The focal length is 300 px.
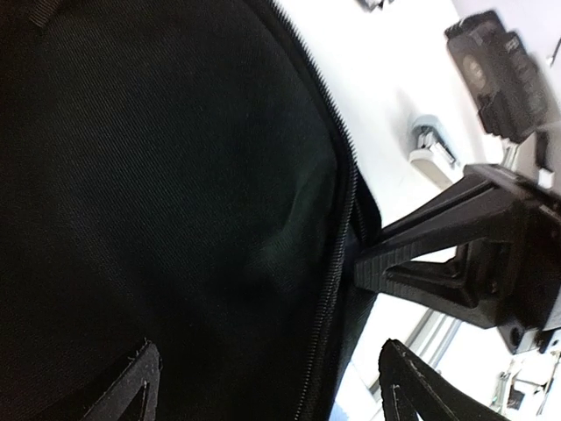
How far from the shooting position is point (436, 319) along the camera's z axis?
28.1 cm

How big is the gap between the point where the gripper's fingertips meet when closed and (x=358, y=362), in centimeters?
17.1

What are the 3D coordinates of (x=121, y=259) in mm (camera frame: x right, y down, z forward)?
(-63, 22, 112)

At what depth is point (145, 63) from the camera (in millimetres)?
110

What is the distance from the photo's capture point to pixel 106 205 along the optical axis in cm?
10.8

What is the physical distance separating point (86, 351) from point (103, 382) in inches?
2.26

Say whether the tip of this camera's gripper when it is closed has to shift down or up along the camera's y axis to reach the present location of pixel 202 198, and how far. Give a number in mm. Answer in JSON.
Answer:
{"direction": "up", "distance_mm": 55}

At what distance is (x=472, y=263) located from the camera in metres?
0.116

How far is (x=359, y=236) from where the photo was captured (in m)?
0.146

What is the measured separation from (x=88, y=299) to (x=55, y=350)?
3.0 cm

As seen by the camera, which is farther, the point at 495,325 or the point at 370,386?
the point at 370,386

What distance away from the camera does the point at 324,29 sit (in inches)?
8.21

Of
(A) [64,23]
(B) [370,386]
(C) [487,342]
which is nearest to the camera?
(A) [64,23]

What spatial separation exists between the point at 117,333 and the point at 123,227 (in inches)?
1.85

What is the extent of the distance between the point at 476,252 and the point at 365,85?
0.170m

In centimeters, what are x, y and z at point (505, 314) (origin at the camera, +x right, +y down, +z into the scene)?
(10.7, 5.0, 10.3)

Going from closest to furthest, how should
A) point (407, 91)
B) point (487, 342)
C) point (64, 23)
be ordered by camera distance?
1. point (64, 23)
2. point (407, 91)
3. point (487, 342)

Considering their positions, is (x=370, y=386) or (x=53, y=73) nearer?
(x=53, y=73)

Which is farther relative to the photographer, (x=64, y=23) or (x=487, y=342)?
(x=487, y=342)

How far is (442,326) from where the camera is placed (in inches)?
11.34

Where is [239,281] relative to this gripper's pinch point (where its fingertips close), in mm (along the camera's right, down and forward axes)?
(-16, -15, 45)

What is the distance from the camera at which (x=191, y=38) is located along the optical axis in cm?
11.8

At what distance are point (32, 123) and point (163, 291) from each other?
0.093 meters

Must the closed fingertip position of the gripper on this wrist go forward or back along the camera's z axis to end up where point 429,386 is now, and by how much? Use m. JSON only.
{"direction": "back", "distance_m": 0.033}

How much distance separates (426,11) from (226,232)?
0.404m

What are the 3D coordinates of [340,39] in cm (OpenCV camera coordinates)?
(5.6, -13.7, 21.7)

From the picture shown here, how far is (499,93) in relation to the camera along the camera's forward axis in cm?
9.4
